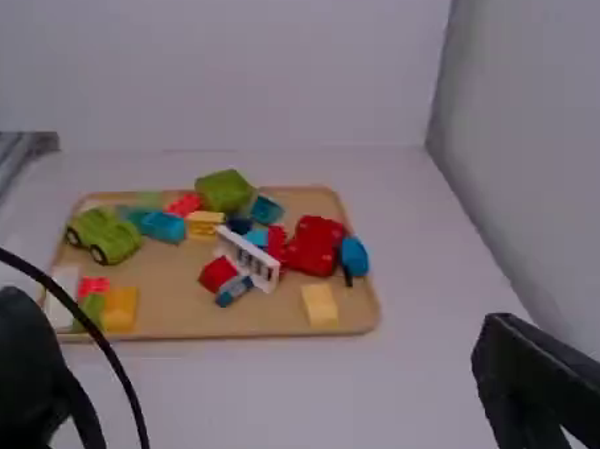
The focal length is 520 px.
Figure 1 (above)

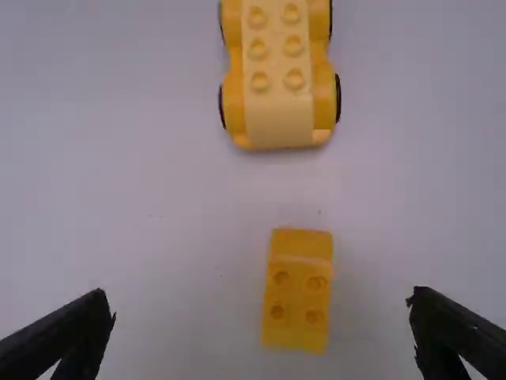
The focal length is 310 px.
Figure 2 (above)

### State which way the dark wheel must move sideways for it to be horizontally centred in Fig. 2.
left

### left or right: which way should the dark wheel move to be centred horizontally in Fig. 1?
right

